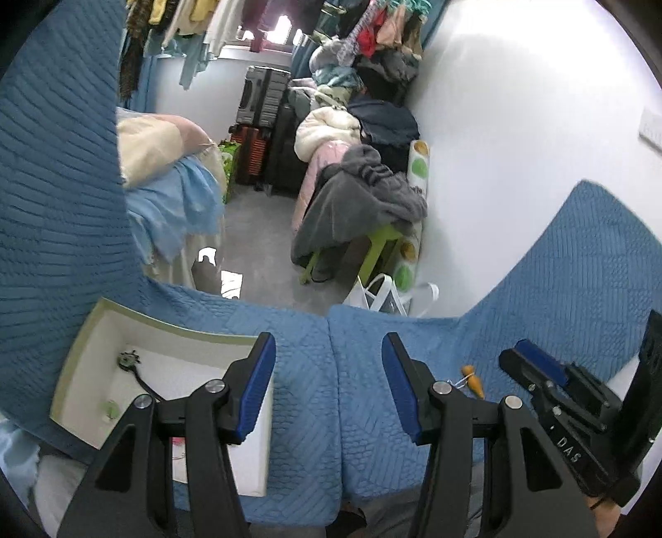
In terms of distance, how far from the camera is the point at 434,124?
1.00m

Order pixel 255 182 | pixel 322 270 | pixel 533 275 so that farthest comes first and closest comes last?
pixel 255 182, pixel 322 270, pixel 533 275

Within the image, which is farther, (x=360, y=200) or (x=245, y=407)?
(x=360, y=200)

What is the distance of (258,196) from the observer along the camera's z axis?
158.9 centimetres

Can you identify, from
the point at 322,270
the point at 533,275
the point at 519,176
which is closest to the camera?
the point at 533,275

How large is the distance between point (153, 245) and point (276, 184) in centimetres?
126.6

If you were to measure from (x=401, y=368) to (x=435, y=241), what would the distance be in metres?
0.93

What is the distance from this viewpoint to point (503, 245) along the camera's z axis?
1.942ft

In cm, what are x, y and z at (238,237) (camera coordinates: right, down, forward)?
(-44.8, -18.0, 122.6)

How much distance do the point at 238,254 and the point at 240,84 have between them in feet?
5.02

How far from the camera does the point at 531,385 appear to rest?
0.380 feet

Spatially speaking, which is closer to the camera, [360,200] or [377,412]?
[377,412]

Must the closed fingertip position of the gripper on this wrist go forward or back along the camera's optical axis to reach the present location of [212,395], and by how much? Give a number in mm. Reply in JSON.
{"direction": "back", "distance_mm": 60}

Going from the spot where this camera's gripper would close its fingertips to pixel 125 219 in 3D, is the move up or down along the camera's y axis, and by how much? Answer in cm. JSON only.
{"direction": "up", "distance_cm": 11.5}

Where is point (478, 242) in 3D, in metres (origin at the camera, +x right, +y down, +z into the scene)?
(0.475, -0.097, 0.692)

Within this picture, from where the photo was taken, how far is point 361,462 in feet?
0.92

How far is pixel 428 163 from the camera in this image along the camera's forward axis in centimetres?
101.0

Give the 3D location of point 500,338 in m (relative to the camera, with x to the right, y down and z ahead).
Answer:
(0.385, 0.145, 0.455)

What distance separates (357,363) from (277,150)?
1.39m

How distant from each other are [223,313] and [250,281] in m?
0.65

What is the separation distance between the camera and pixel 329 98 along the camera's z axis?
3.835 feet

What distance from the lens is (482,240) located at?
0.68 metres

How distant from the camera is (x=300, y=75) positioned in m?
1.44

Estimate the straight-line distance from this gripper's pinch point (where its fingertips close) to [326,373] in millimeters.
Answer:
276

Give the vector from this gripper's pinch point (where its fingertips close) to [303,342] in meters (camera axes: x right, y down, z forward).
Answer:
(-0.039, 0.079, 0.283)

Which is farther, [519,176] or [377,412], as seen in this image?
[519,176]

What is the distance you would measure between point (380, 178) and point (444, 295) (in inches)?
17.84
